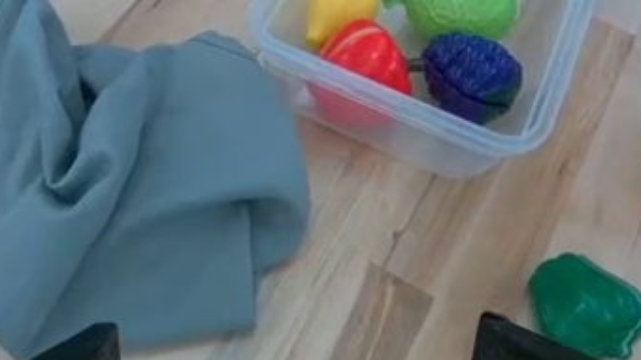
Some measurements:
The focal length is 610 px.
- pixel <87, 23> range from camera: 40 centimeters.
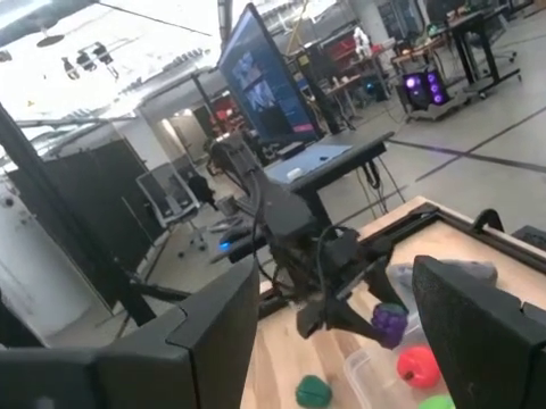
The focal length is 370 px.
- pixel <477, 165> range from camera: 306 centimeters.
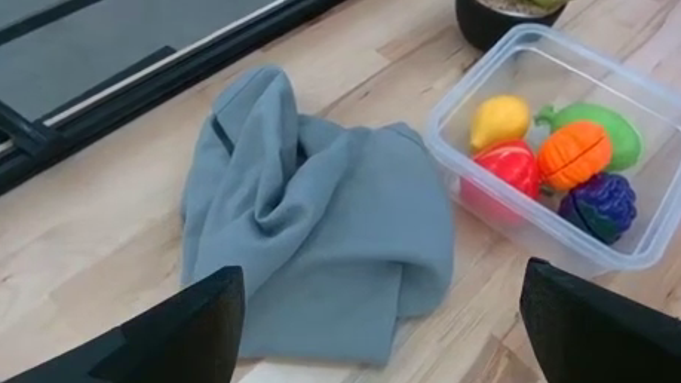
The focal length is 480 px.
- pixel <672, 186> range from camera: 33 centimeters.
